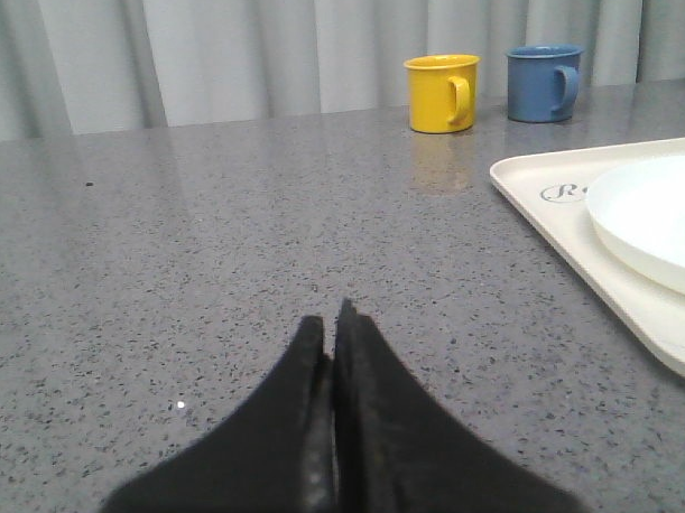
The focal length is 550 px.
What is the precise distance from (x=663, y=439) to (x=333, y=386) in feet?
0.467

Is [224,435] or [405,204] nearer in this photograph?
[224,435]

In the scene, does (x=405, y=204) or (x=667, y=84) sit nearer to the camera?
(x=405, y=204)

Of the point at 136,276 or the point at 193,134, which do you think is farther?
the point at 193,134

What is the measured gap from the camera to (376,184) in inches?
17.52

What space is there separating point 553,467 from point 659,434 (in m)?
0.042

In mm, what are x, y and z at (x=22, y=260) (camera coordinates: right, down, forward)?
(-213, 2, 369)

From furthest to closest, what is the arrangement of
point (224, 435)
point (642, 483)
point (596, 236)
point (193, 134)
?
1. point (193, 134)
2. point (596, 236)
3. point (642, 483)
4. point (224, 435)

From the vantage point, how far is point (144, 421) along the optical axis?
22.2 cm

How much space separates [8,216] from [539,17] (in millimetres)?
609

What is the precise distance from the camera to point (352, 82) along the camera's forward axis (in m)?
0.684

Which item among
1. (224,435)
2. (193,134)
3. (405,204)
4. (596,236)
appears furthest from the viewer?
(193,134)

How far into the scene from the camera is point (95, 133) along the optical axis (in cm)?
69.5

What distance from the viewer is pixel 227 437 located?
0.073 metres

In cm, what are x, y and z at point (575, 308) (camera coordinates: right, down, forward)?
(11.1, 2.5, 26.6)

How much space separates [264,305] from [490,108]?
466 millimetres

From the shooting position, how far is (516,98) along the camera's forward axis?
1.887 ft

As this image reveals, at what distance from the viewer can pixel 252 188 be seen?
1.515 ft

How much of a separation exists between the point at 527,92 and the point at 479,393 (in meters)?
0.430

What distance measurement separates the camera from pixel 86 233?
0.401m

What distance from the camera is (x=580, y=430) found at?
0.652 feet

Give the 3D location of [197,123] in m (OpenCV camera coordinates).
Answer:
(-0.186, -0.171, 0.700)

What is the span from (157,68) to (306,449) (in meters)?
0.687
